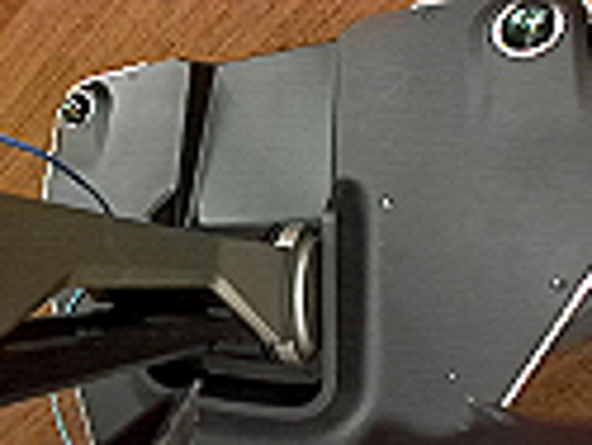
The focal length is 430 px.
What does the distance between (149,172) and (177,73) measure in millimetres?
135

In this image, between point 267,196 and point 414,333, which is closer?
point 414,333

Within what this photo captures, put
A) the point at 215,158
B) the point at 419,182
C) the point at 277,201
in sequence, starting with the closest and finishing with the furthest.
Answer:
the point at 419,182 → the point at 277,201 → the point at 215,158

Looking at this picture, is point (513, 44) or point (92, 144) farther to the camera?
point (92, 144)

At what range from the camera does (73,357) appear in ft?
0.588

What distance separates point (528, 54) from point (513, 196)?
13.0 centimetres

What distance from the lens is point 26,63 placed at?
977 millimetres

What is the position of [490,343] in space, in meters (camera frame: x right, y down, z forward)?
(0.157, 0.099, 0.361)

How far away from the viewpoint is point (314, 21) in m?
0.752

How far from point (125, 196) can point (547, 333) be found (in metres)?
0.456

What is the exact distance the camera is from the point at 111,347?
7.93 inches

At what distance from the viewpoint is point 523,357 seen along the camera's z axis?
0.352m

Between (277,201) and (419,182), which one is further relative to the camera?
(277,201)

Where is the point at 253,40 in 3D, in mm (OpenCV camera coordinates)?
(-81, -342, 797)

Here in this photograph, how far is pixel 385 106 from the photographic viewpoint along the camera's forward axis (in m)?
0.432

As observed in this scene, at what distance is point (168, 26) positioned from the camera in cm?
85.5

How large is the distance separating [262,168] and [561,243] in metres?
0.298

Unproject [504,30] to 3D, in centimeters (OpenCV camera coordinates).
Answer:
(18.7, -17.4, 40.2)

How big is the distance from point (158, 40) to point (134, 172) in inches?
18.67

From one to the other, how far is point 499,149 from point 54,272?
369 millimetres

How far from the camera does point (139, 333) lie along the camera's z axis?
8.78 inches

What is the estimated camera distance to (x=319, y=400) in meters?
0.354

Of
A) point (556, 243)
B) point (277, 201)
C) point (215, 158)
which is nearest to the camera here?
point (556, 243)
